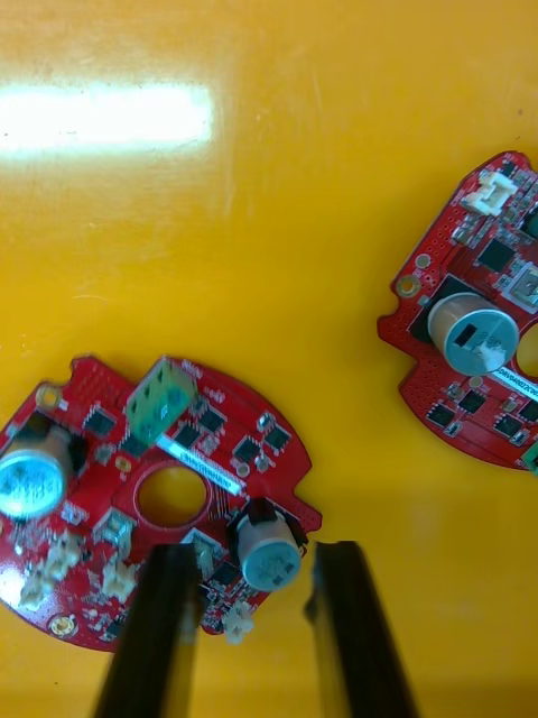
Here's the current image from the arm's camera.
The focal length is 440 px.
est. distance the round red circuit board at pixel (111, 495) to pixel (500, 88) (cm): 14
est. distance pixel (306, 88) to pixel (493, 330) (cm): 7
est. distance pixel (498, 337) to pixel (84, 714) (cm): 18
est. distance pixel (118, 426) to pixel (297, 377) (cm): 5
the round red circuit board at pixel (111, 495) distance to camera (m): 0.12
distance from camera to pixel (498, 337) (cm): 9
